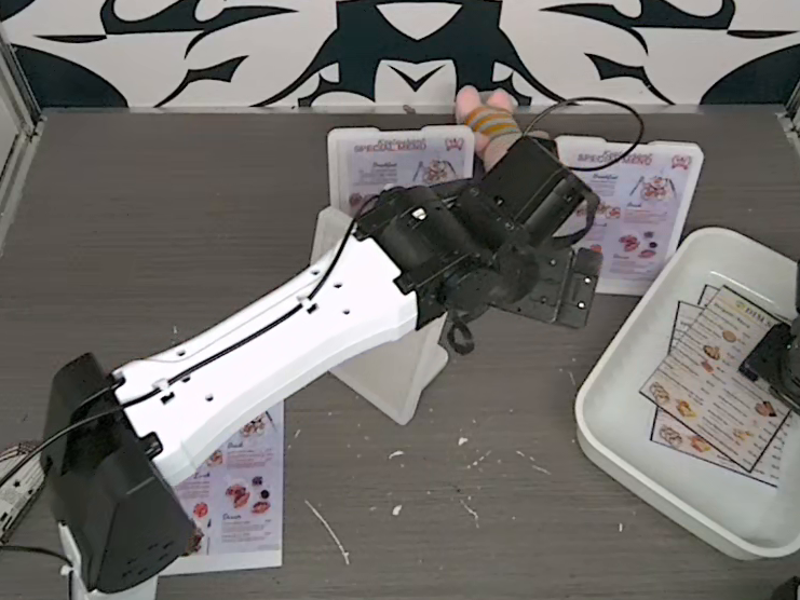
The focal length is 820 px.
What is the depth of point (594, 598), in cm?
80.9
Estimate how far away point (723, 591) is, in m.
0.81
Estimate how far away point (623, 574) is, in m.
0.82
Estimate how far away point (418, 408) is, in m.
0.91
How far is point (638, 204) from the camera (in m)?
0.95
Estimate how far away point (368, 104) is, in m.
1.26
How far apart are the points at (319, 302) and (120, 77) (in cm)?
84.3
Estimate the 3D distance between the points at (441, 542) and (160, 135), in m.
0.72
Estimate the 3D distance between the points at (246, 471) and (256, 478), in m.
0.01
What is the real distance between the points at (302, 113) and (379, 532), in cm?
64.5
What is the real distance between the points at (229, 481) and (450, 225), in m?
0.50
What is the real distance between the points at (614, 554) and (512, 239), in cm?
45.9
